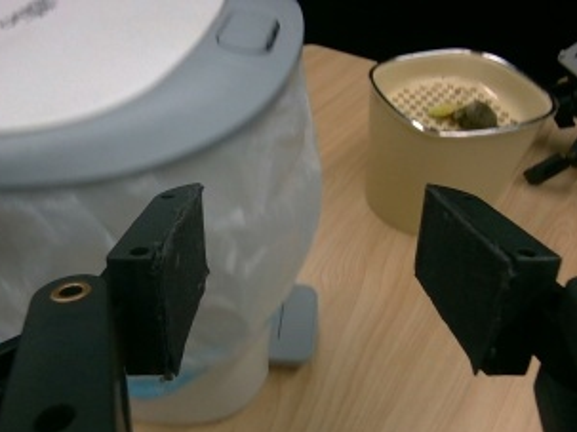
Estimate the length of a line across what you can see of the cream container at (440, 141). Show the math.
True size ≈ 14.0 cm
Edge pixels: (368, 141), (532, 141)
Size in pixels = 532 - 368 = 164 px
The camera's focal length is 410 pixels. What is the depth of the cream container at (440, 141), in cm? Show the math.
Depth = focal length · true size / size in pixels = 410 · 14.0 / 164 = 35.0 cm
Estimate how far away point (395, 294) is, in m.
0.373
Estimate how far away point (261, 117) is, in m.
0.140
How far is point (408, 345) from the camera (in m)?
0.339
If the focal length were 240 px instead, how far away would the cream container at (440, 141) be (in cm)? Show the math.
Depth = focal length · true size / size in pixels = 240 · 14.0 / 164 = 20.5 cm
